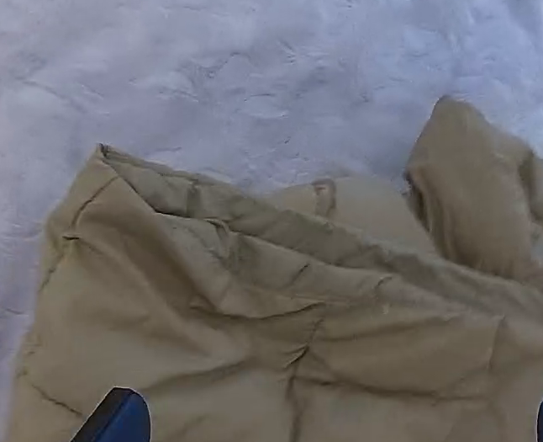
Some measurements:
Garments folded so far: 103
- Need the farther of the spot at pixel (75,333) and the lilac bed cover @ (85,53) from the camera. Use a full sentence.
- Given the spot at pixel (75,333) and the lilac bed cover @ (85,53), the farther one from the lens is the lilac bed cover @ (85,53).
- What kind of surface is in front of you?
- It is a soft, pale lilac-white surface that looks like a fluffy blanket.
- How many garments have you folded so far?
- You have folded 103 garments so far.
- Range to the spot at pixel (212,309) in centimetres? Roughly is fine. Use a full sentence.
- The image puts the spot at pixel (212,309) at a depth of 23 cm.
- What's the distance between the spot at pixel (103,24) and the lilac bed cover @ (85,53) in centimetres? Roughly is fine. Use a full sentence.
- Between the spot at pixel (103,24) and the lilac bed cover @ (85,53), the distance is 3 cm.
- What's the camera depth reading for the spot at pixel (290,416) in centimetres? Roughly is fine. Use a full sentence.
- In camera coordinates, the spot at pixel (290,416) has a depth of 23 cm.
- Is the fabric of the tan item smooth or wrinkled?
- It is wrinkled, with creases across it.
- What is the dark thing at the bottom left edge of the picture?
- A finger of your gripper
